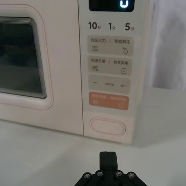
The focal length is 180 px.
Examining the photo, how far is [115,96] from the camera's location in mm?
251

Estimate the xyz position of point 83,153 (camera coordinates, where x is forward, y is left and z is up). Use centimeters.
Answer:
(28.5, 1.5, -9.8)

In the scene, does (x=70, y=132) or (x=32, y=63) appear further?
(x=70, y=132)

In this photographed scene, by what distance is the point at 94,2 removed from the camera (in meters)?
0.205

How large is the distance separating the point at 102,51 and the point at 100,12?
46 mm

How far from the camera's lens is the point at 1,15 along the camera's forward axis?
249 mm

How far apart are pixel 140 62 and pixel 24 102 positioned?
20.6 cm

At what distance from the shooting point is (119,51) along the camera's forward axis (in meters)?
0.222

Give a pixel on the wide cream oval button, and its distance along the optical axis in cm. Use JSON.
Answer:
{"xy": [108, 126], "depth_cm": 27.8}

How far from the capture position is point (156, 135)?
321mm

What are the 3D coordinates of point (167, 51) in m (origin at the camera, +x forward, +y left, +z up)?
(0.530, -0.224, 0.124)

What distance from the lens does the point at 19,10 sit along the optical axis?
23.8 cm

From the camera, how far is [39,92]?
0.976ft

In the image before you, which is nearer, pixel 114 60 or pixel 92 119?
pixel 114 60

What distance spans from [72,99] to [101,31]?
0.112 meters

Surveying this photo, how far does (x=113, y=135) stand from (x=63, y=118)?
8.7cm

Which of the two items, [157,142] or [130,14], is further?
[157,142]

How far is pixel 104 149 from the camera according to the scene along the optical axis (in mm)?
292
